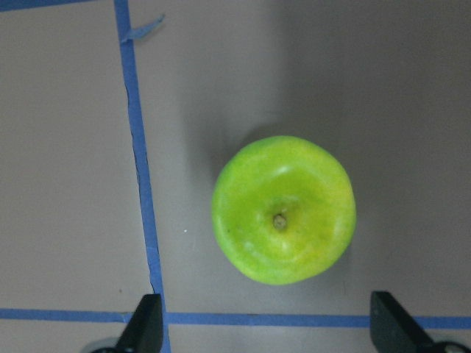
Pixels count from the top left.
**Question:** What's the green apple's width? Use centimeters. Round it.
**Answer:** About 7 cm.

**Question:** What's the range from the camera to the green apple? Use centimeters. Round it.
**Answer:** I'd estimate 16 cm.

